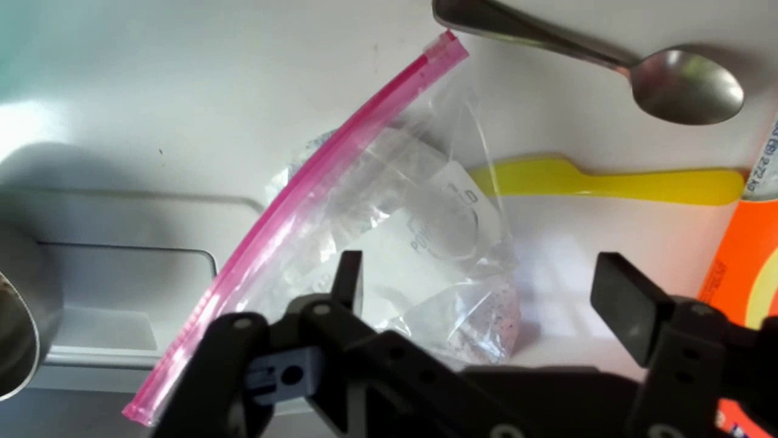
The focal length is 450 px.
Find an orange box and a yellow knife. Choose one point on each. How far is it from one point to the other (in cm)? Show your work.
Orange box: pixel (750, 261), depth ≈ 26.0 cm
Yellow knife: pixel (608, 179), depth ≈ 26.6 cm
Difference in the image plane ≈ 9.4 cm
Depth difference = 26.6 − 26.0 = 0.6 cm
Total distance = √(difference in the image plane² + depth difference²) = √(9.4² + 0.6²) = 9.4 cm
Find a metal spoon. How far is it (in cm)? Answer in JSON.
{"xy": [687, 87], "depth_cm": 23.2}
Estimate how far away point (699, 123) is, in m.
0.237
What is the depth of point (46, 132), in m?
0.263
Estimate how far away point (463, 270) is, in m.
0.261
